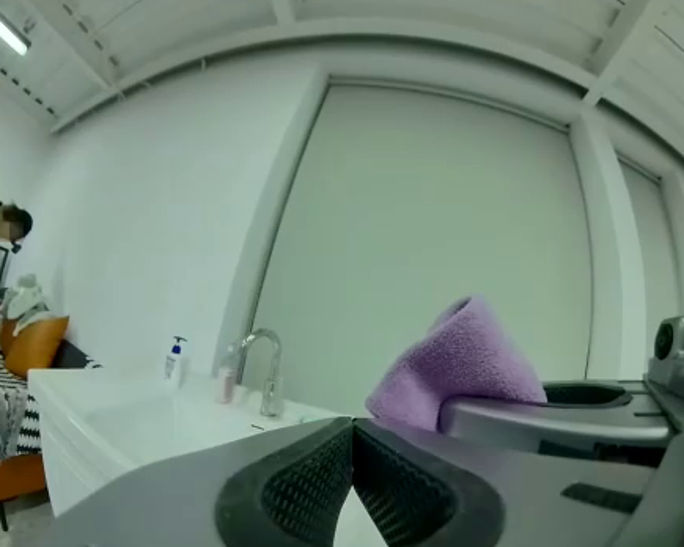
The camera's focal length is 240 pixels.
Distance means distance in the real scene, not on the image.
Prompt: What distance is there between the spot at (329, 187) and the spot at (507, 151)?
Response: approximately 96.5 centimetres

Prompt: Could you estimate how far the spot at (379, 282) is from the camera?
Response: approximately 93.1 centimetres

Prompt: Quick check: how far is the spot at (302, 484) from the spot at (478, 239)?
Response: approximately 108.7 centimetres

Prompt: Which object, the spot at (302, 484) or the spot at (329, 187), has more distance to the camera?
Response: the spot at (329, 187)

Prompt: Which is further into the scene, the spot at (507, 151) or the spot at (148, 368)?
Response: the spot at (507, 151)

